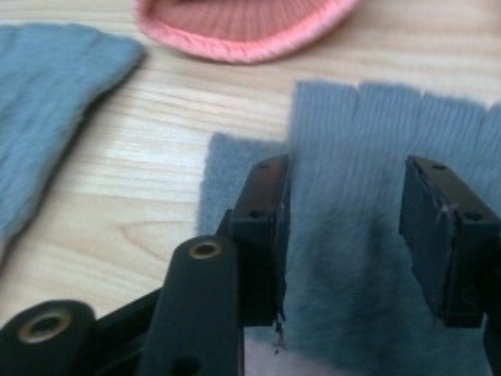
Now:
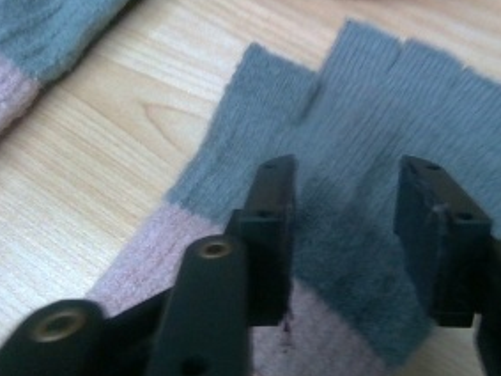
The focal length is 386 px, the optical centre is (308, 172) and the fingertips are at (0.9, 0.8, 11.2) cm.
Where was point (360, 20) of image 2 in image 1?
[309, 78]
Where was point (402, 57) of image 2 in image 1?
[362, 101]
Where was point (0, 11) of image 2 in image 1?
out of view
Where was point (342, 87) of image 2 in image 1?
[315, 150]
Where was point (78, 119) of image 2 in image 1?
[55, 265]
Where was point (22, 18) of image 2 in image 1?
out of view
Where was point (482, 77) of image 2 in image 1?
[443, 97]
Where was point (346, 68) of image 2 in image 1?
[312, 129]
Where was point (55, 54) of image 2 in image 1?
[13, 206]
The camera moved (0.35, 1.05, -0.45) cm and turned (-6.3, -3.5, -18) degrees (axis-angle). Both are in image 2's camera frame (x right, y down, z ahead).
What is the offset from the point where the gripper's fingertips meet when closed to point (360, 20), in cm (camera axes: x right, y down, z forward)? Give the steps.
In image 1: (309, 78)
Lens distortion: small
With the camera's turn undone = (309, 78) rotated by (6.3, 3.5, 18) degrees = (370, 41)
Disparity in y = 41 - 20 = 21 px
Pixels from centre = 41 - 172 = -131 px
Depth = (focal length · move down - pixels from centre · move ahead) / disparity = (386 · 1.05 - (-131) · (-0.45)) / 21 = (405.3 - 58.95) / 21 = 346.35 / 21 = 16.5 cm
Right of the camera = (x - centre x) · depth / focal length = (360 - 308) · 16.5 / 386 = 2.2 cm
Down from the camera = (y - centre y) · depth / focal length = (20 - 172) · 16.5 / 386 = -6.5 cm
Offset = (right, down, depth) - fingertips = (2.2, -6.5, 16.5) - (0.9, 0.8, 11.2) = (1.3, -7.3, 5.3) cm
Is that point where the fingertips would close? no
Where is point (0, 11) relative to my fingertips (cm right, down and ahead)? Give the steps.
In image 1: out of view, so can't triangulate
Depth ≈ 15.3 cm
Right of the camera = (x - centre x) · depth / focal length = (0 - 308) · 15.3 / 386 = -12.2 cm
Down from the camera = (y - centre y) · depth / focal length = (11 - 172) · 15.3 / 386 = -6.4 cm
Offset = (right, down, depth) - fingertips = (-12.2, -6.4, 15.3) - (0.9, 0.8, 11.2) = (-13.1, -7.2, 4.1) cm
Is that point where the fingertips would close? no
